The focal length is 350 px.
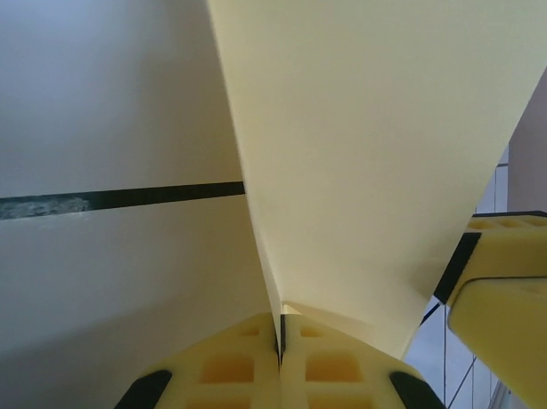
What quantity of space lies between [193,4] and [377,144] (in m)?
0.061

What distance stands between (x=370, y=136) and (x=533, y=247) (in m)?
0.078

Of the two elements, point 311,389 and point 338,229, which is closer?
point 311,389

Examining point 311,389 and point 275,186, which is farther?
point 275,186

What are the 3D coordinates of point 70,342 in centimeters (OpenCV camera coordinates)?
(-4.2, 2.9, 7.3)

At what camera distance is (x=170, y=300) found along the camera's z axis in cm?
9.1

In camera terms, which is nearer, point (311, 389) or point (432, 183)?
point (311, 389)

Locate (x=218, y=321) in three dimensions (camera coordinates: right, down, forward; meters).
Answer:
(-0.016, 0.034, 0.103)

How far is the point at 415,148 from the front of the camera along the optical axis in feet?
0.283

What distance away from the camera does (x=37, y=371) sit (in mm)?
69

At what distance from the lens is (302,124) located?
0.086m

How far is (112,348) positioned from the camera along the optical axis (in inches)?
3.15

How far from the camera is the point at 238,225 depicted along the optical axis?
4.25 inches

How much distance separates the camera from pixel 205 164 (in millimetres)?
98

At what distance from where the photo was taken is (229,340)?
2.99 inches

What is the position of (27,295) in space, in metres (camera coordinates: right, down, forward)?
(-0.047, 0.018, 0.067)

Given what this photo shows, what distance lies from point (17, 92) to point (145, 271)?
4.6cm

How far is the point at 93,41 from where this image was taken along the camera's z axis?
7.4 cm

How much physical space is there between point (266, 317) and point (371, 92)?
0.061 meters

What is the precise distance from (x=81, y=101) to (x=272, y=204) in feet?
0.159

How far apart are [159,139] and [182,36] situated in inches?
1.11
